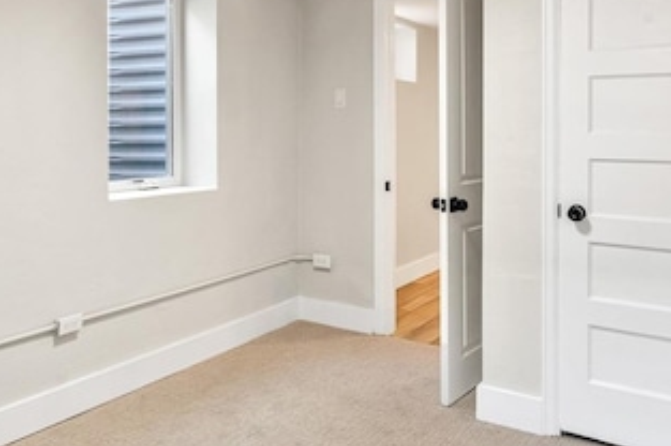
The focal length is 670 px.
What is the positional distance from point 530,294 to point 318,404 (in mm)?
1104

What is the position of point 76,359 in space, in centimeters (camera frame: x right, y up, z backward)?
(-119, -61, -305)

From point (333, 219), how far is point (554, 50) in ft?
6.76

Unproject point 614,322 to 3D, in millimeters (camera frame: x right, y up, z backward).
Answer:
(1085, -378, -2753)

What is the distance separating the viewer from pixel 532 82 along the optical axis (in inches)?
109

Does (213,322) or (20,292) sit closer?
(20,292)

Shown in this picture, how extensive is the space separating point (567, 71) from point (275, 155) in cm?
207

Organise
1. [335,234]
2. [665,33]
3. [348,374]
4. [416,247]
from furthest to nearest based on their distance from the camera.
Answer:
[416,247] > [335,234] > [348,374] > [665,33]

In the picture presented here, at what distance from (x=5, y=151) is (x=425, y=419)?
214 centimetres

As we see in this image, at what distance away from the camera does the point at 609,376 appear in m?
2.81

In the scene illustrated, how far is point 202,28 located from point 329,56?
92cm

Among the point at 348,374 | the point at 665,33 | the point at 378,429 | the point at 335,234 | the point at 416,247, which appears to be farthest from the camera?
the point at 416,247

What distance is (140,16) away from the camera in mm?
3669

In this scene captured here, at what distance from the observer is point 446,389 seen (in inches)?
126

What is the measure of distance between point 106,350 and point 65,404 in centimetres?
31

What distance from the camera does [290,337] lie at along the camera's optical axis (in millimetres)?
4235

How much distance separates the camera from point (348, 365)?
3774 mm

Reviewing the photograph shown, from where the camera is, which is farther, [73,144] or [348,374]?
[348,374]

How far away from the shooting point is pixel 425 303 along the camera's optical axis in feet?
16.9

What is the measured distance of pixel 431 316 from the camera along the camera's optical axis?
4.80m

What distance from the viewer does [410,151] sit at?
18.7ft

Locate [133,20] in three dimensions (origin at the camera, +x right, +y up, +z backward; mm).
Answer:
(-1163, 1165, -3662)

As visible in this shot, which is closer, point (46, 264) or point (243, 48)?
point (46, 264)
